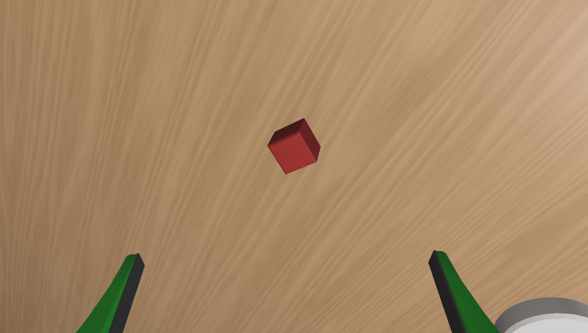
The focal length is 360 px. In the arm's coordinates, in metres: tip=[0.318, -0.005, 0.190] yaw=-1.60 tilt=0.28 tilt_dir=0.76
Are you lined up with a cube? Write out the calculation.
Cube: at (295, 146)
Spot straight below the gripper: (332, 92)
Gap right in the image ≈ -0.022 m
Gap up in the image ≈ -0.033 m
Image right, in the arm's axes = (cos(yaw), sin(yaw)) = (cos(-1.60), sin(-1.60)) = (-0.029, -1.000)
Image up, in the arm's axes = (-sin(yaw), cos(yaw)) = (1.000, -0.029)
Move = gap right × image right + gap up × image up = -0.022 × (-0.029, -1.000) + (-0.033) × (1.000, -0.029) = (-0.032, 0.023) m
New position = tip + move = (0.318, -0.005) + (-0.032, 0.023) = (0.286, 0.018) m
Distance to move = √((-0.032)² + 0.023²) = 0.039 m
Lined up (within 0.02 m)? 0.039 ≥ 0.02, so no
